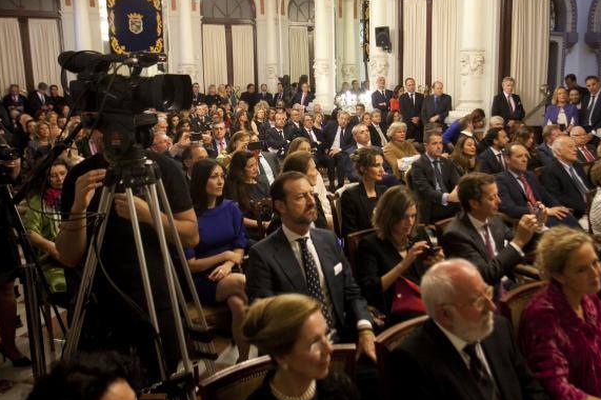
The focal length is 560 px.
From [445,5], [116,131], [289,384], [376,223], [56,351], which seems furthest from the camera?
[445,5]

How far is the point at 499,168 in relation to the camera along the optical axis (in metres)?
5.02

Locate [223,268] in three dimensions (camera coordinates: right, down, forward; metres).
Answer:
(-0.39, 0.35, 2.89)

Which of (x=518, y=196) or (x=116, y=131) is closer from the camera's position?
(x=116, y=131)

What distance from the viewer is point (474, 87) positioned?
8935 millimetres

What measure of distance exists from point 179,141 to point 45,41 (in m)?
9.30

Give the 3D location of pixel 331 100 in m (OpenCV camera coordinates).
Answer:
(0.74, -2.41, 13.45)

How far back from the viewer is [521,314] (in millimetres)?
2163

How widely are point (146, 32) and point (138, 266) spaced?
44.2 feet

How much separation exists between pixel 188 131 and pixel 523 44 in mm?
5625

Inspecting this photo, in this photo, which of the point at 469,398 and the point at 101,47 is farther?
the point at 101,47

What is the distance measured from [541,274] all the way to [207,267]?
1621 millimetres

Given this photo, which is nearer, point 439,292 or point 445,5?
point 439,292

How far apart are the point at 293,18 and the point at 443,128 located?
8.41 metres

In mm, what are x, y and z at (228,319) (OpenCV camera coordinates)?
(-369, 617, 2918)

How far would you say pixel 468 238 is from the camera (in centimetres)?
269

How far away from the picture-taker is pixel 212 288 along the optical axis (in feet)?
9.54

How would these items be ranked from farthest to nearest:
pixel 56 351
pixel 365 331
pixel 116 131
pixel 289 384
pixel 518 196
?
1. pixel 518 196
2. pixel 56 351
3. pixel 365 331
4. pixel 116 131
5. pixel 289 384

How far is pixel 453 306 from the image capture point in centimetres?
169

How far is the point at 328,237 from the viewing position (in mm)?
2492

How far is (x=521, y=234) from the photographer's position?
8.43ft

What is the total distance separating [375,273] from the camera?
103 inches

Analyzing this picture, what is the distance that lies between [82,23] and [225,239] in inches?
480
